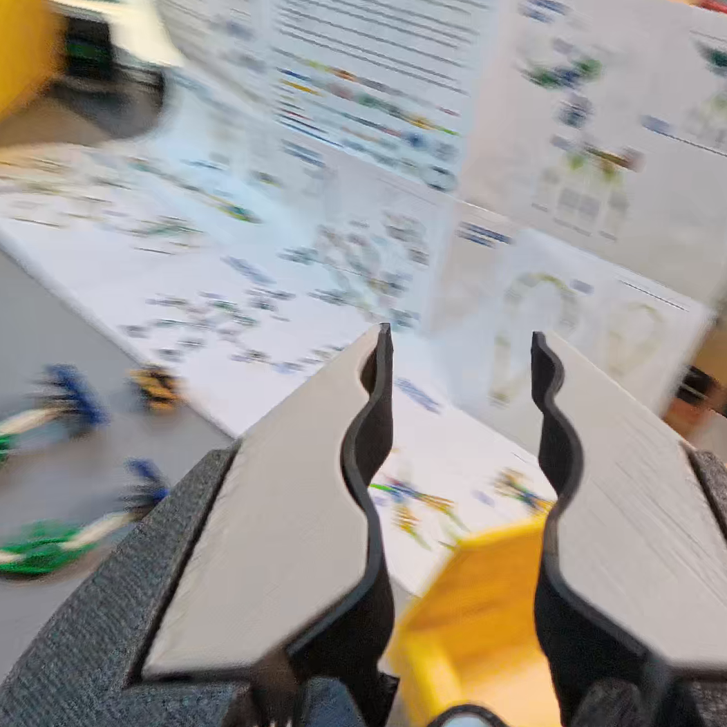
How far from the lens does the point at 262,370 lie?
0.411m

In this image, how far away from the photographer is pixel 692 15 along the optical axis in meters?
0.288

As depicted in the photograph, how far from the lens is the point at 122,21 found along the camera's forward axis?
10.440ft

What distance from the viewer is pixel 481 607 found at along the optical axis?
0.240 m

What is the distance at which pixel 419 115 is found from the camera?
40.3 cm

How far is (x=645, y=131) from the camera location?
1.042 ft

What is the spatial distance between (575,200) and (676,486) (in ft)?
1.045

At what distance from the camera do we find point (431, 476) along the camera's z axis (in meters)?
0.362

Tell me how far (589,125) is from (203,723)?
0.371 m

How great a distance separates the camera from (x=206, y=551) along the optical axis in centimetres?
8.0

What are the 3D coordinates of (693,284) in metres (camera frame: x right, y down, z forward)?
(0.210, -0.050, 0.321)

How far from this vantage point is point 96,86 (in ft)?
2.350

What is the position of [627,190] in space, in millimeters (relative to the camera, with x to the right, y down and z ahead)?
(170, -109, 332)

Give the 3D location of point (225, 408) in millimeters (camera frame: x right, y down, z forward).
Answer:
(-81, 30, 376)
